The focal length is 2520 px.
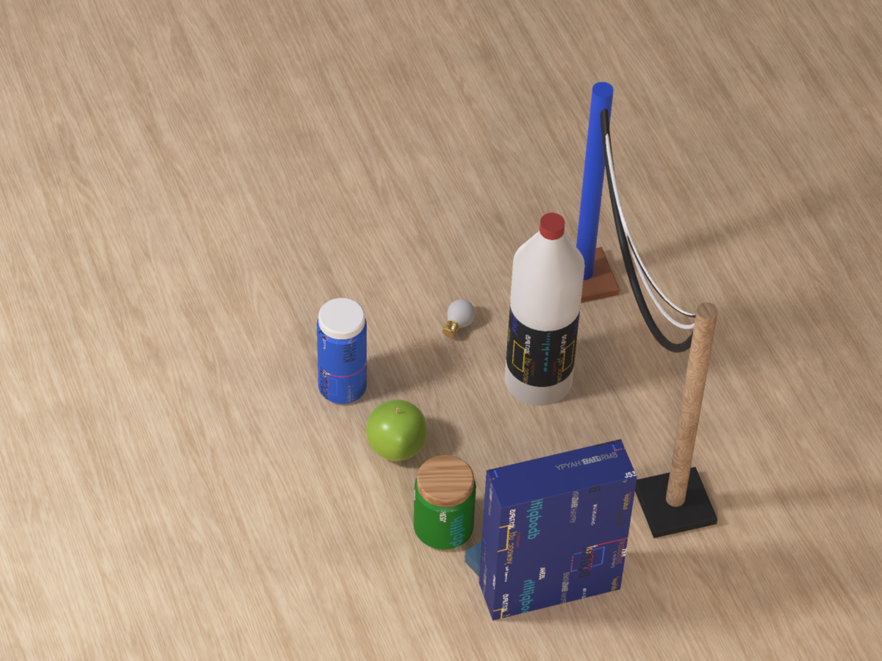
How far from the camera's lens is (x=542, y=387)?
3222 mm

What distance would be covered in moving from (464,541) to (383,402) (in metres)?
0.21

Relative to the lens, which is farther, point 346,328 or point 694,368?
point 346,328

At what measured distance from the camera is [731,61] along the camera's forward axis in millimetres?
3647

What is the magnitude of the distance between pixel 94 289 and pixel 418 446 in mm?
515

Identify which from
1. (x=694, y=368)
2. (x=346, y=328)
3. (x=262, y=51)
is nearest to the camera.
(x=694, y=368)

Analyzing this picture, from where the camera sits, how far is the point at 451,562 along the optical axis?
3.10 meters

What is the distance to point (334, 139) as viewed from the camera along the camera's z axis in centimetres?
353.3

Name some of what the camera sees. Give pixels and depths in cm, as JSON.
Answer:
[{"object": "bulb", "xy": [459, 316], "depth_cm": 330.2}, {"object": "bottle", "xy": [544, 315], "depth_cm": 310.7}]

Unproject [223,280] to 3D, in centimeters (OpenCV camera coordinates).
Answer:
(-29.0, -6.7, 337.0)

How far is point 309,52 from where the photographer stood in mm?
3638

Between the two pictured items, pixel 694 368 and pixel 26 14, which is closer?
pixel 694 368

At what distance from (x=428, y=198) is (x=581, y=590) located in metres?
0.67

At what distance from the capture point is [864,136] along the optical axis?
3.56 meters

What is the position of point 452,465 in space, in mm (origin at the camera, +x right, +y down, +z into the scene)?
(14, 164, 3059)

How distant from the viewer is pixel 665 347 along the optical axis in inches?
119.49

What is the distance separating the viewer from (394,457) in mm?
3160

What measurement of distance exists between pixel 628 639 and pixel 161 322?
763mm
